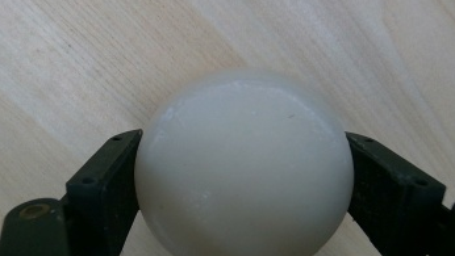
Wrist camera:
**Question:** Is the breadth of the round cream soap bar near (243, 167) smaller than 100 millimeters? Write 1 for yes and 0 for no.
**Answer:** 1

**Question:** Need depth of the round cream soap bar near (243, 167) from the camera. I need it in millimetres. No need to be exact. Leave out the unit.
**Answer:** 75

